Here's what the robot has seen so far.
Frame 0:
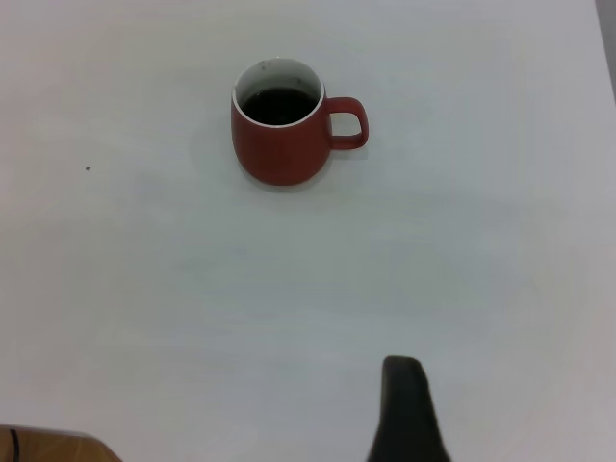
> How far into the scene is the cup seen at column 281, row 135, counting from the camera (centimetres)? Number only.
49.9
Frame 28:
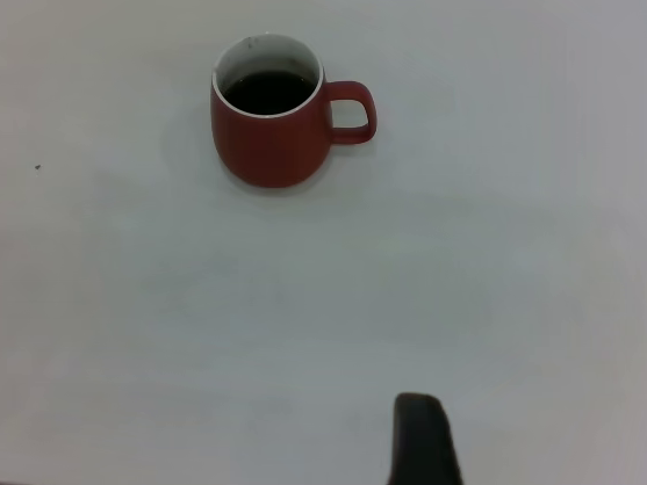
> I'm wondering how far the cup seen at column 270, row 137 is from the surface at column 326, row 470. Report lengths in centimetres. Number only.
23.3
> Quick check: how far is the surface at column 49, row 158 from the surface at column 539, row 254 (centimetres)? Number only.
39.8
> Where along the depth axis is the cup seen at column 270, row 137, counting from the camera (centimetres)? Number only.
50.7
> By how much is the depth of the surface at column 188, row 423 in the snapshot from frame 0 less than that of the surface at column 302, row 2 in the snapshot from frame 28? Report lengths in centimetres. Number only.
21.1
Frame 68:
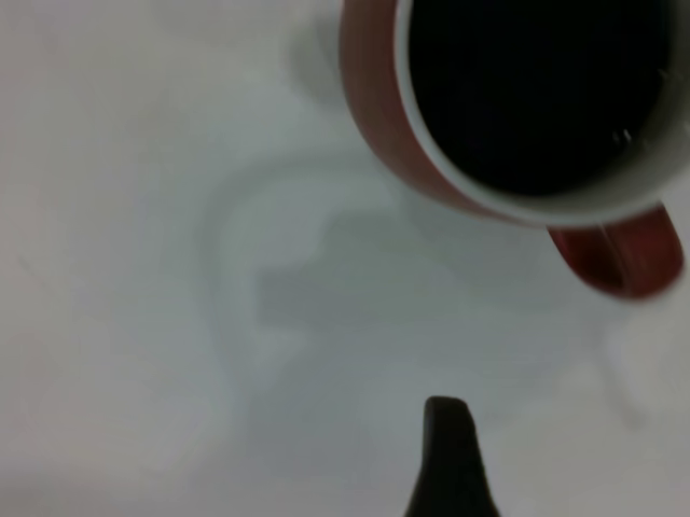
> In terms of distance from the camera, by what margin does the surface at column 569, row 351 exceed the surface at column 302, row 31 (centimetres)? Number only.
3.8
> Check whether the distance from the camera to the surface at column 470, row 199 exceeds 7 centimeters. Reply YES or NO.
YES
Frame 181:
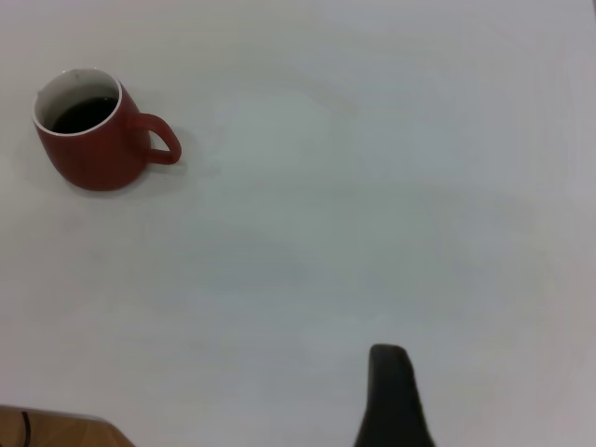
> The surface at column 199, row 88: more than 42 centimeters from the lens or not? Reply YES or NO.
YES
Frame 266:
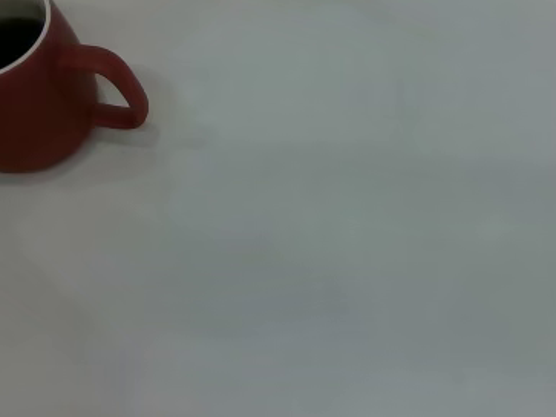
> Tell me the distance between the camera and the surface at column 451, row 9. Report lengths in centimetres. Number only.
62.6
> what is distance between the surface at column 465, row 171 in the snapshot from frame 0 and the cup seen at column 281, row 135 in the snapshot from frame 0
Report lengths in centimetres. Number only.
19.7
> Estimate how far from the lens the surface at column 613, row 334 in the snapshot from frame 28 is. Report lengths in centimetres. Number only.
51.8
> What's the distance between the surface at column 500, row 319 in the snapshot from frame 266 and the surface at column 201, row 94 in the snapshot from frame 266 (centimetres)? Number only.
23.6
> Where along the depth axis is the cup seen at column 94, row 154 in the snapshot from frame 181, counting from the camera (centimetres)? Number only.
51.6
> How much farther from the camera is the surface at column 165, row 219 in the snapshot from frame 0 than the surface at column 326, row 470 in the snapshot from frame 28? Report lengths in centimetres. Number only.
8.9
